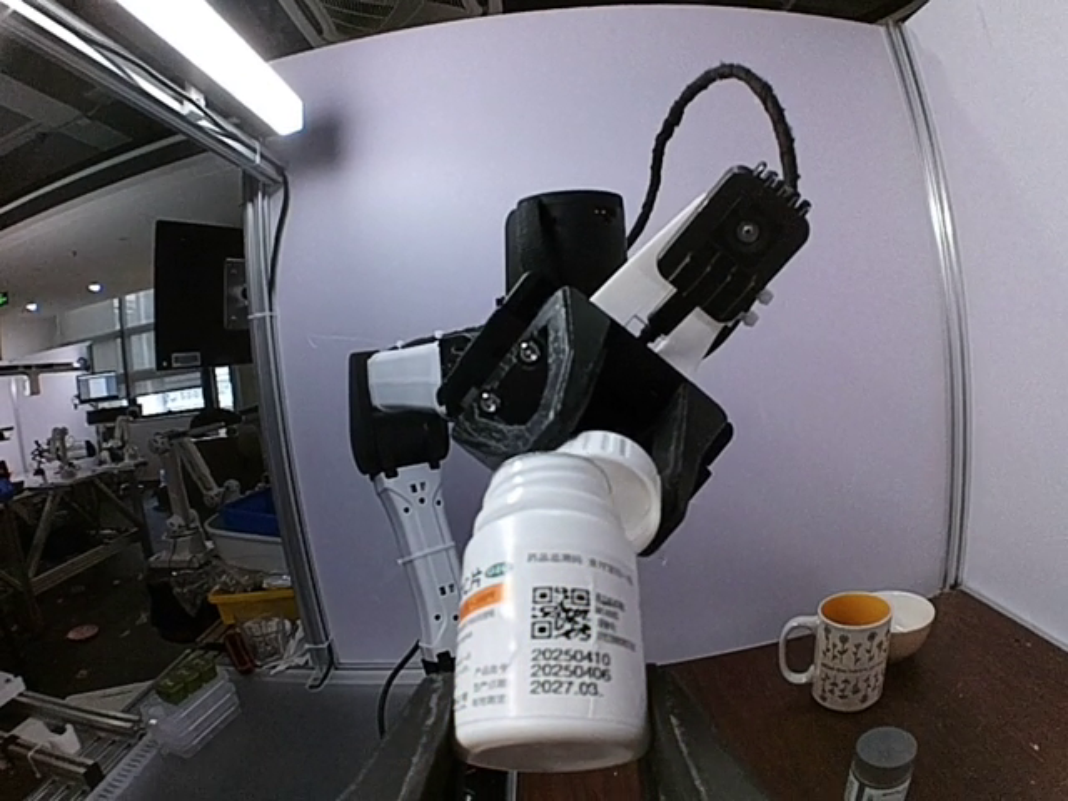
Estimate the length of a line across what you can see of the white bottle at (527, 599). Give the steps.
Real size ≈ 2.9 cm
Opposite edges: (463, 596), (638, 606)
Apparent size = sqrt((638 - 463)^2 + (606 - 596)^2) = 175 px
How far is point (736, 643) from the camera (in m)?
0.759
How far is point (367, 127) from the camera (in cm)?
69.5
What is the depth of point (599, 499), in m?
0.102
